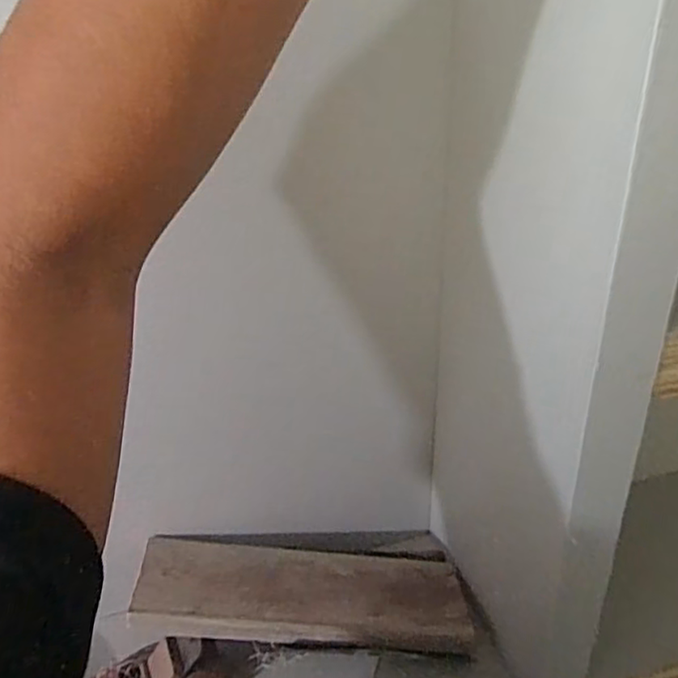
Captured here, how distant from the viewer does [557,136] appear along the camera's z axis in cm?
31.0

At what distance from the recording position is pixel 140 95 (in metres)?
0.194

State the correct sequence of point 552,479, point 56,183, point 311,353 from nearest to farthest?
point 56,183 < point 552,479 < point 311,353

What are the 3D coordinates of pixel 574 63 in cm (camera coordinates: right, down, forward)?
(10.6, -12.5, 29.0)

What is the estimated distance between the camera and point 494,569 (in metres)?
0.465

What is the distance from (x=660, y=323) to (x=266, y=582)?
0.320 meters

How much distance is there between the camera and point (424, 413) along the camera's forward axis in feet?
1.708

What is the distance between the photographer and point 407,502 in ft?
1.808

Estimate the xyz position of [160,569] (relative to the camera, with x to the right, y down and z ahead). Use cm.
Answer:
(-12.7, 16.5, 45.7)

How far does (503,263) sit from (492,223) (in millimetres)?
26

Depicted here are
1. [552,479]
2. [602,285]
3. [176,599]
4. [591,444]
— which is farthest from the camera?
[176,599]

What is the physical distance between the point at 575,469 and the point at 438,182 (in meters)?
0.209

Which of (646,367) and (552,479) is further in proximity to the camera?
(552,479)

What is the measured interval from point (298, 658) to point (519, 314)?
0.301 metres

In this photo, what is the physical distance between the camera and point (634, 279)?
0.960 feet

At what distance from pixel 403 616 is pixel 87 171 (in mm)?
386

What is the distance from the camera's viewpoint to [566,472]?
345 millimetres

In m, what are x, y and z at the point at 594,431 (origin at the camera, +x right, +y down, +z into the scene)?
(0.129, 0.047, 0.324)

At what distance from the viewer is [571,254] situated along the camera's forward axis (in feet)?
1.021

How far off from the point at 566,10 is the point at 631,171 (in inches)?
3.31

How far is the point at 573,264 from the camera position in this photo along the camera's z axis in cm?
31.1

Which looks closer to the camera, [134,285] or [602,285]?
[134,285]
